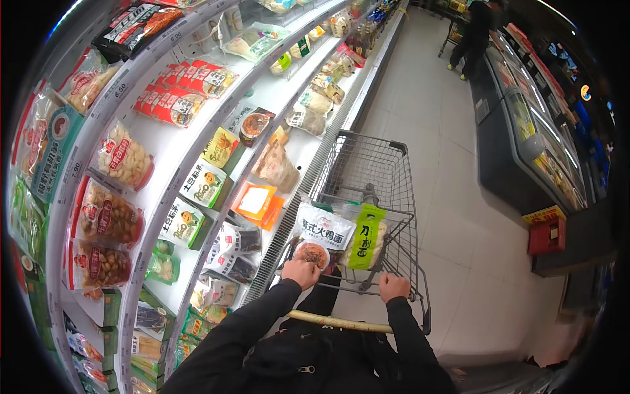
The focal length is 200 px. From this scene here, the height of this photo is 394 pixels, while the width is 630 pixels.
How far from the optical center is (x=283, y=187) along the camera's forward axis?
103.5 cm

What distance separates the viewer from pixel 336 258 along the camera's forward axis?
655 millimetres

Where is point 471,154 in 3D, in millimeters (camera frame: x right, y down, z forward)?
(1674, -451, 1662)

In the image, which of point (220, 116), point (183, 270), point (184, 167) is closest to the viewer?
point (184, 167)

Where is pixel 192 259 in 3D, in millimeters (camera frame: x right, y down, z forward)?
(-458, 232, 619)

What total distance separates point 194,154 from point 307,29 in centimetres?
66.9

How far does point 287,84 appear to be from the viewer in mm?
901

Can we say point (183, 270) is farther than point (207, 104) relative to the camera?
Yes

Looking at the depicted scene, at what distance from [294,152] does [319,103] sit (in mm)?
352

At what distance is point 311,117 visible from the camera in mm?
1126

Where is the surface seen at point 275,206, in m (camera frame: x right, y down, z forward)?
(-0.188, 0.045, 0.908)

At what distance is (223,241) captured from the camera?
32.35 inches

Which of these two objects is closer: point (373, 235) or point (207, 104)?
point (207, 104)

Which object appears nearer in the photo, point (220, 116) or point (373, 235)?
point (220, 116)

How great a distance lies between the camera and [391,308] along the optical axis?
504 millimetres

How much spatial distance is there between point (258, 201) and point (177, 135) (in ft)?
1.649

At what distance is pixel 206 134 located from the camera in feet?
1.506

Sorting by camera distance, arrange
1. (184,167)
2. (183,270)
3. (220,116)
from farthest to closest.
(183,270), (220,116), (184,167)

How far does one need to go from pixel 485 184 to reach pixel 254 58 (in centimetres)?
328.8

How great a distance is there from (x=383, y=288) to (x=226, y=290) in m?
0.729

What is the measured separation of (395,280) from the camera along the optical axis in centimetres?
51.9

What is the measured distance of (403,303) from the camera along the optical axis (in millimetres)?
496

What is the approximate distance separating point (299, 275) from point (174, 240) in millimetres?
455
